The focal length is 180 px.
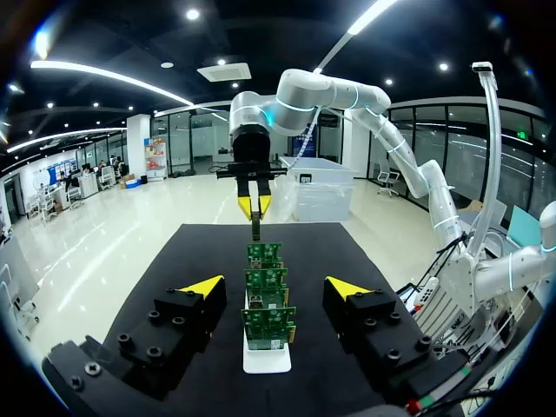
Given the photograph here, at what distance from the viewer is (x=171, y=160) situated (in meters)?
5.198

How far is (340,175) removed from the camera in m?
2.456

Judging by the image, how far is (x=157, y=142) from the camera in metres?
4.669

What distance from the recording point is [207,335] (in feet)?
0.238

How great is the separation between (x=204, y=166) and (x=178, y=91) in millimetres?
2592

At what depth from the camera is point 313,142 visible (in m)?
5.088

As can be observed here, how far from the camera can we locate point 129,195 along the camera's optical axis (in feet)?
12.511

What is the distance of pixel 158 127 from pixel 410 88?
7320mm

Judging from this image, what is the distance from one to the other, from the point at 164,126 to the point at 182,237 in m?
6.206

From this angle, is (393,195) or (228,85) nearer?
(228,85)

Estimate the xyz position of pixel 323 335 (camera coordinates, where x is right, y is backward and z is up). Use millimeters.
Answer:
(86, -290, -242)

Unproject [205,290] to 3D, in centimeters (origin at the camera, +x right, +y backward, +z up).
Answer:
(-4.0, -8.7, -4.3)

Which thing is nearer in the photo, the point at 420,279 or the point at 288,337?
the point at 288,337

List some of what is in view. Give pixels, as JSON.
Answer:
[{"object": "slim optical module", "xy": [256, 229]}]

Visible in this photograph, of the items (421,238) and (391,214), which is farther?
(391,214)

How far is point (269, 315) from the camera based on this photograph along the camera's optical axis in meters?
0.197

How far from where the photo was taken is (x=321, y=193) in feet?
8.166

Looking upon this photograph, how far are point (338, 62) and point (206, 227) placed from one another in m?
3.482
